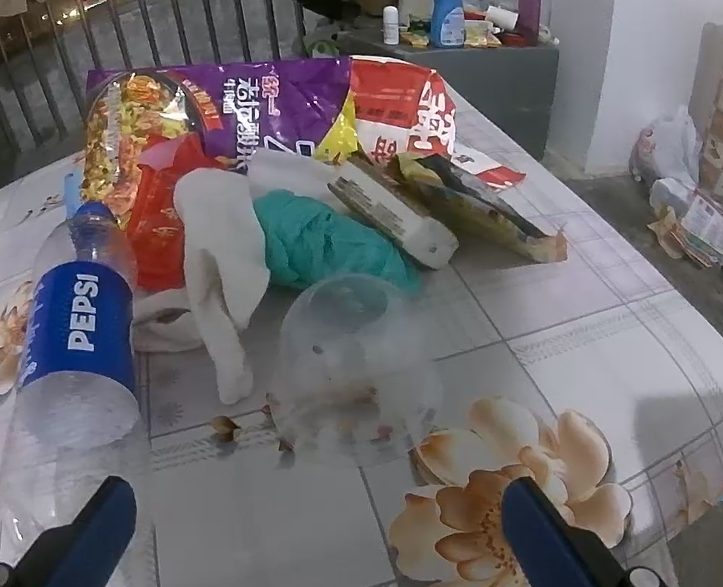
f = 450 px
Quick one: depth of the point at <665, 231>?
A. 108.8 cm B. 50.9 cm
A.

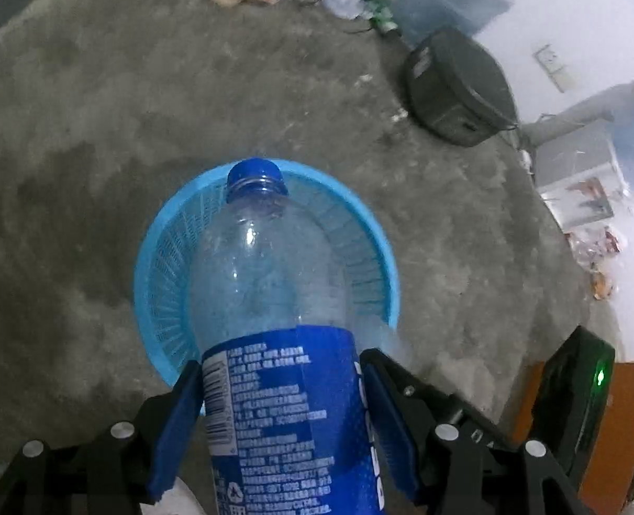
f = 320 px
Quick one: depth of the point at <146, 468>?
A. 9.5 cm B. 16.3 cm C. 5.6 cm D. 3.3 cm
C.

